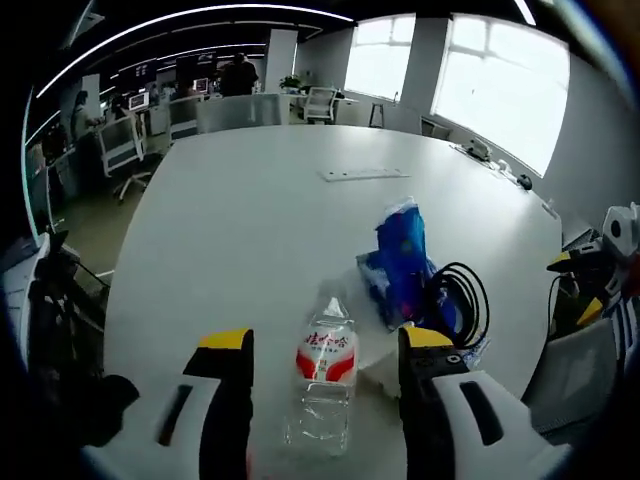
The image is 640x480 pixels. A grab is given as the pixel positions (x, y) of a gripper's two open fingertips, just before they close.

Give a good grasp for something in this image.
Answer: [[284, 363], [363, 365]]

